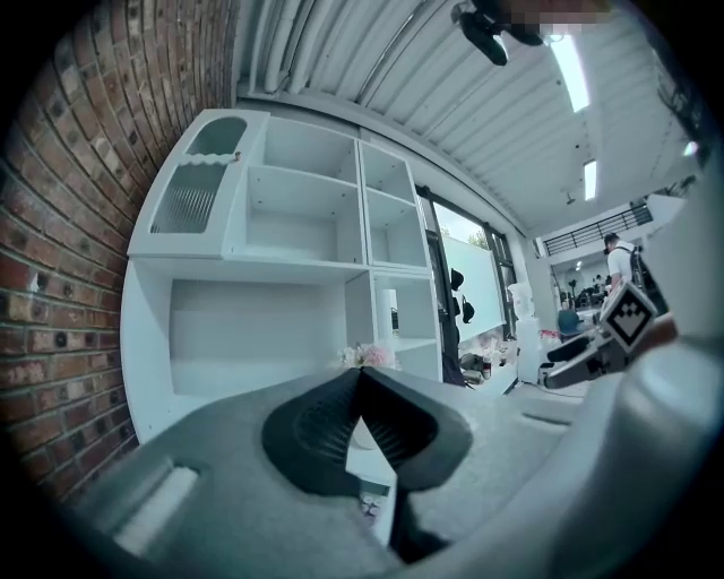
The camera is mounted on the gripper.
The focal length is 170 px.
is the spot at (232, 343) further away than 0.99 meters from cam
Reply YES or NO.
NO
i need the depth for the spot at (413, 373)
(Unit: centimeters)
68.3 centimeters
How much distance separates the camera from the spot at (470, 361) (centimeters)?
148.5 centimeters
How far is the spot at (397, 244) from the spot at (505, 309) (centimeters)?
273.7 centimeters
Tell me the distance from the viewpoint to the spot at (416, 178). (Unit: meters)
1.705 meters
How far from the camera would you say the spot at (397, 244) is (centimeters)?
81.7 centimeters
